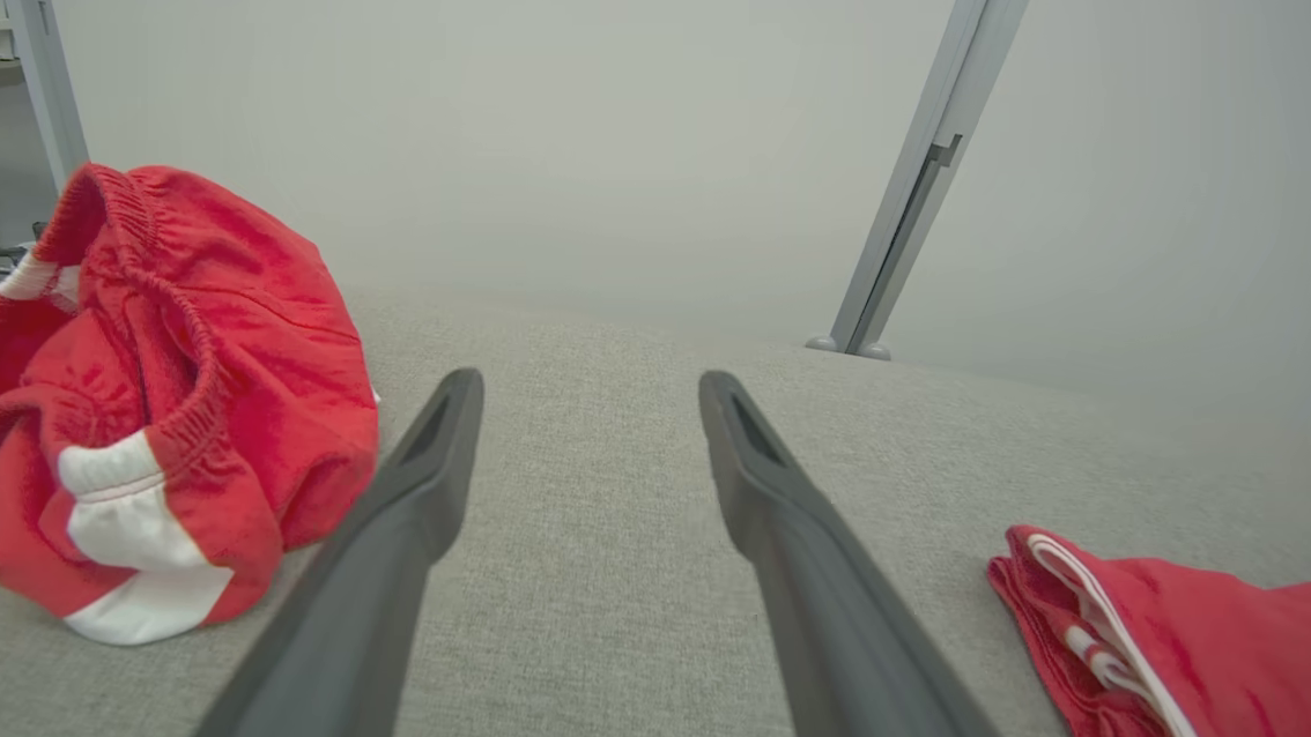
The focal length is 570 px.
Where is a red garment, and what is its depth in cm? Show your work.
Pixel: (200, 322)
Edge pixels: (34, 599), (289, 230)
Apparent size = √((289 − 34)² + (599 − 230)²) = 449 px
True size ≈ 16.4 cm
Distance from the camera = focal length × true size / apparent size = 570 × 16.4 / 449 = 20.8 cm
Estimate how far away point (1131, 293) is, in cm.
65.6
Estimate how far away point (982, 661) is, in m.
0.206
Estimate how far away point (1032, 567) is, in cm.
22.0
